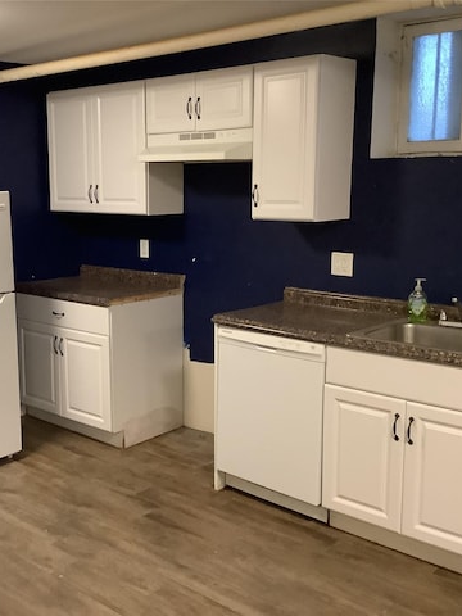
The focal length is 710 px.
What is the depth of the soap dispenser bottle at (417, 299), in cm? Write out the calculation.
Endpoints: (417, 277), (417, 321)
True size ≈ 19.5 cm
Size in the image = 321 − 277 = 44 px
Distance = focal length × true size / size in the image = 710 × 19.5 / 44 = 314.7 cm
